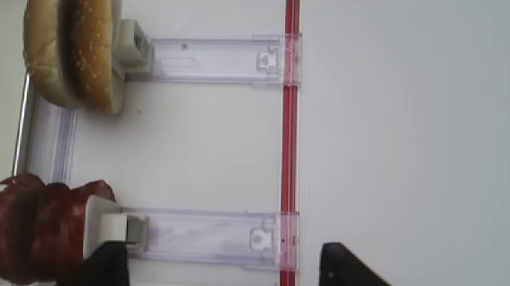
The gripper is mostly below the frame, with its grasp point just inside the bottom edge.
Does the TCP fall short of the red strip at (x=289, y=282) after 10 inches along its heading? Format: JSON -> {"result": false}
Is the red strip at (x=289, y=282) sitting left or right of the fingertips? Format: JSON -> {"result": "right"}
